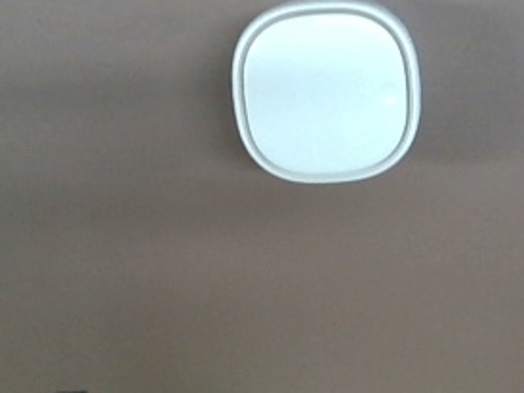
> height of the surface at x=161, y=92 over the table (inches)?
~0.0 inches
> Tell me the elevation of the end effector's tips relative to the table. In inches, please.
~20.4 inches
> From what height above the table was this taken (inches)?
~25.9 inches
